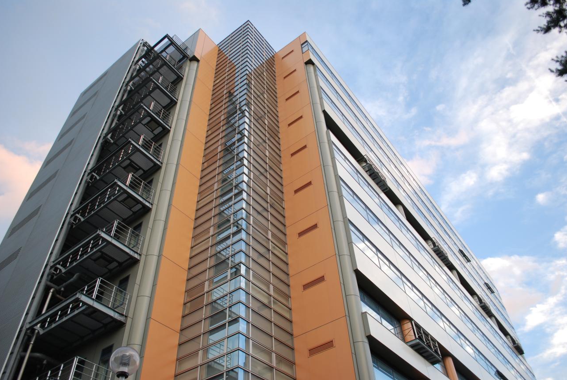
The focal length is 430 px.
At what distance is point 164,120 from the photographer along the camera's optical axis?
3191 cm

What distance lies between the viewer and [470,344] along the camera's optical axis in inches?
1379

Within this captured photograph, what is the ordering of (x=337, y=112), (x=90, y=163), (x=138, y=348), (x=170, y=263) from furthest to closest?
1. (x=337, y=112)
2. (x=90, y=163)
3. (x=170, y=263)
4. (x=138, y=348)

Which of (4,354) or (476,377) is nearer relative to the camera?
(4,354)

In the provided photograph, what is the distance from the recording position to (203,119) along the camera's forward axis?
107 ft

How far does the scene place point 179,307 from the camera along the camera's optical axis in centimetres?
2129

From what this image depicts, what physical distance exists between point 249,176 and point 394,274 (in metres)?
10.9

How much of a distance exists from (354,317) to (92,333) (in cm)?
1248

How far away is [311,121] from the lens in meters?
31.6

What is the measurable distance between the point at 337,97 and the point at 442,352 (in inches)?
890

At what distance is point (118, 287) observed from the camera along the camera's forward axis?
22017mm

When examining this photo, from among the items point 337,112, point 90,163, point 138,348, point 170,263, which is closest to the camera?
point 138,348

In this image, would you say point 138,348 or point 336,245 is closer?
point 138,348

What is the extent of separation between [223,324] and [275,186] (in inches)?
443

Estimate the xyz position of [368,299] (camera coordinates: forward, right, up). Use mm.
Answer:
(23721, 4671, -5960)

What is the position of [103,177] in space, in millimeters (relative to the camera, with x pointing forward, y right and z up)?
(27185, -11261, 804)

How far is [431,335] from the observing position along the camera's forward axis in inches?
1071

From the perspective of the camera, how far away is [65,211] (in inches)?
994

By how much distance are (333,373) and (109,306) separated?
10.5m

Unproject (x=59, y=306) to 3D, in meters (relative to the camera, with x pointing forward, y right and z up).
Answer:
(19.71, -10.17, -5.31)

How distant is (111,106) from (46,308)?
660 inches

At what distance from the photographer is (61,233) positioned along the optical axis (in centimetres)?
2438

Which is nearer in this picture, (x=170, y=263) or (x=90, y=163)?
(x=170, y=263)
